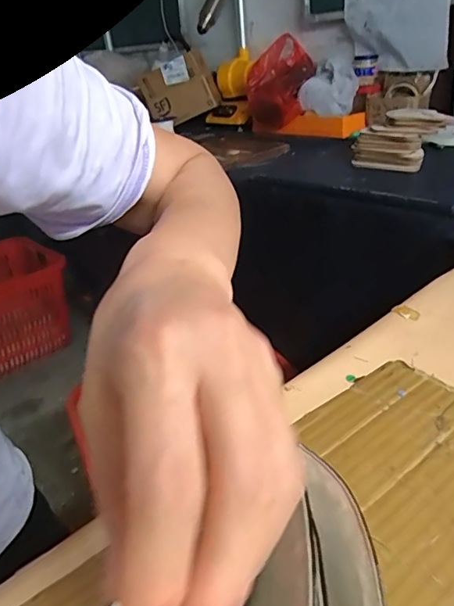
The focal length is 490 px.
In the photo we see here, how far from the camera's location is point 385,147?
0.911 meters

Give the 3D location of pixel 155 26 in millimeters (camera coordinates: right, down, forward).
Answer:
(-267, -1038, 1795)

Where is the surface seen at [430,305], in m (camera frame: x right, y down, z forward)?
(0.185, 0.002, 0.446)

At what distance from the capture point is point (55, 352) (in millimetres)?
1911

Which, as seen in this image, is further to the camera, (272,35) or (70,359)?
(70,359)

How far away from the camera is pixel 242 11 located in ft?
5.206

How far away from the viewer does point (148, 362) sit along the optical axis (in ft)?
0.456

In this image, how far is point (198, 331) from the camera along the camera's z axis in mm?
147

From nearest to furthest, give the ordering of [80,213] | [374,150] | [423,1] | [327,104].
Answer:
[80,213]
[374,150]
[423,1]
[327,104]

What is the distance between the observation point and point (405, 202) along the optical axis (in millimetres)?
757

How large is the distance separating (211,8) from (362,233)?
104.7cm

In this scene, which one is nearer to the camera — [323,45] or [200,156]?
[200,156]

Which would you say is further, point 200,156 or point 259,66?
point 259,66

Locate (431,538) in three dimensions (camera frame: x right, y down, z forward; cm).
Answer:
(10.2, 11.7, 25.1)

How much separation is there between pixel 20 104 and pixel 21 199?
0.163 ft

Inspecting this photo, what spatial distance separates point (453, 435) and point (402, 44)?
124.3 centimetres

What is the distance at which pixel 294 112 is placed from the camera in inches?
54.50

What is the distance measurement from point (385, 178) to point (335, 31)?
2.245 feet

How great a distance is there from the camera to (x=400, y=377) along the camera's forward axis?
0.360 meters

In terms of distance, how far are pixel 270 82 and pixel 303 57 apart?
0.481 ft

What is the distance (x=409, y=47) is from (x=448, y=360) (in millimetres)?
1152

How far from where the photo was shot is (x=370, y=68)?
132.5 cm

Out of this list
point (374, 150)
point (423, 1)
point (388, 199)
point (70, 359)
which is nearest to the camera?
point (388, 199)
